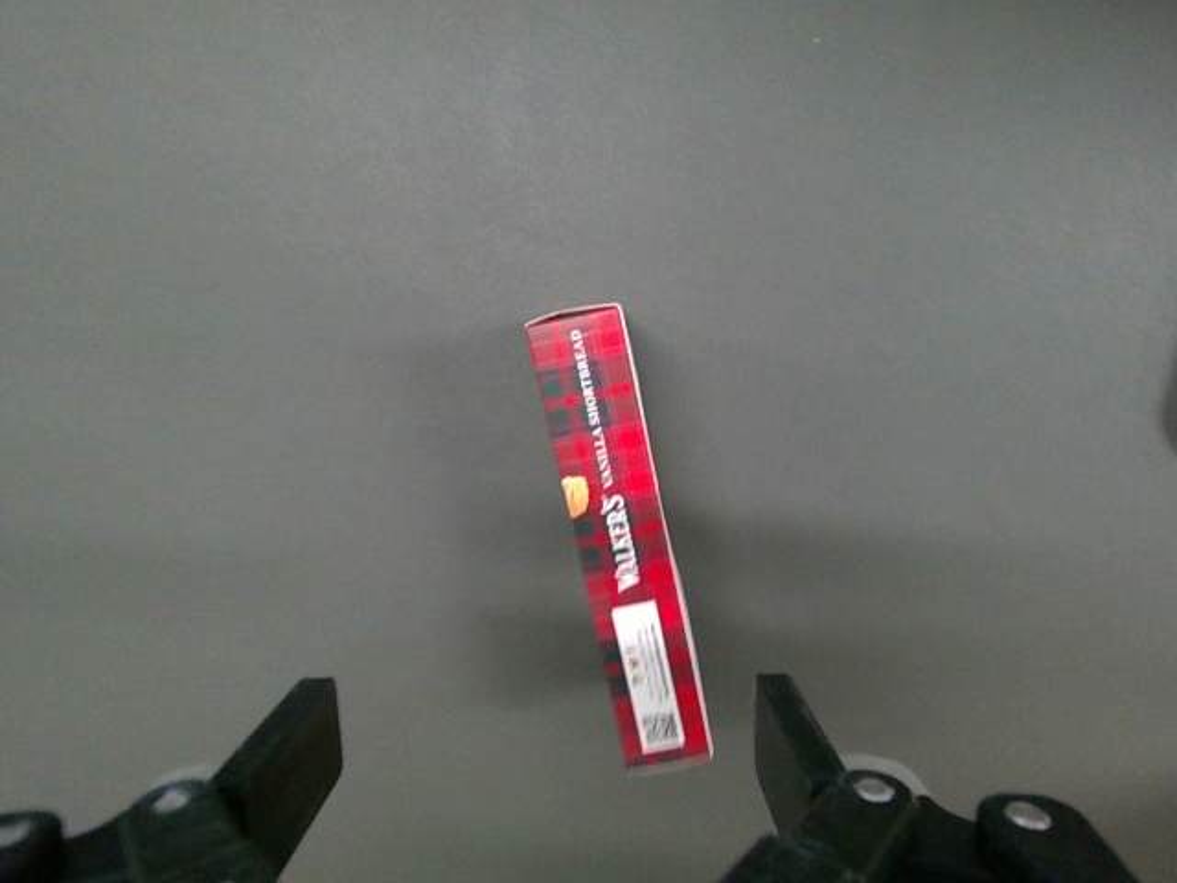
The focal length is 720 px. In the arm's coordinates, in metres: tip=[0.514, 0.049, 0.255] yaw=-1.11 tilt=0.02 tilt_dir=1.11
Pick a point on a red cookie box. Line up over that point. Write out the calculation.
Red cookie box: at (617, 538)
Where the gripper would land: (568, 521)
Offset right in the image ≈ 0.021 m
Offset up in the image ≈ -0.008 m
Image right, in the arm's axes = (cos(yaw), sin(yaw)) = (cos(-1.11), sin(-1.11)) = (0.445, -0.896)
Image up, in the arm's axes = (-sin(yaw), cos(yaw)) = (0.896, 0.445)
Move = offset right * image right + offset up * image up = 0.021 * (0.445, -0.896) + (-0.008) * (0.896, 0.445) = (0.002, -0.022) m
Goal = tip + move = (0.514, 0.049) + (0.002, -0.022) = (0.516, 0.027) m
Distance to move = sqrt(0.002^2 + (-0.022)^2) = 0.022 m
Lined up before the move (within 0.02 m)? 0.022 >= 0.02, so no
